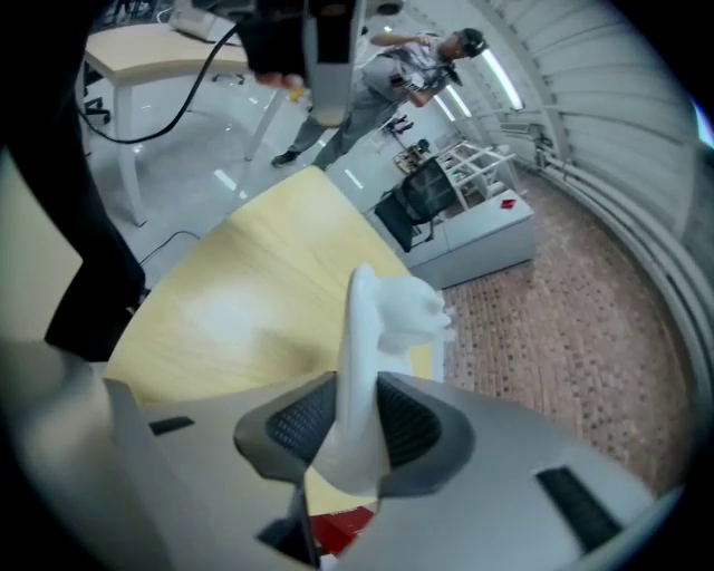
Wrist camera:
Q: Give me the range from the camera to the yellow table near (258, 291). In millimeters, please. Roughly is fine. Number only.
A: 195
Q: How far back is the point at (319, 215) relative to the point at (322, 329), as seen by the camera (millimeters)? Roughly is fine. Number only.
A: 65
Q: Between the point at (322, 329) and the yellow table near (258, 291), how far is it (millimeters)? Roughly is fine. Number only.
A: 107
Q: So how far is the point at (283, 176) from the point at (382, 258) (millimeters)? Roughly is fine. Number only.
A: 1234
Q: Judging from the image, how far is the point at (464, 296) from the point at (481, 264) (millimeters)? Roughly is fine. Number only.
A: 376
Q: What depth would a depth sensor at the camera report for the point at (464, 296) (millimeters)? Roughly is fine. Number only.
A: 1630
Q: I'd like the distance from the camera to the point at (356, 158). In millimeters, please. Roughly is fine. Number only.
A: 2197
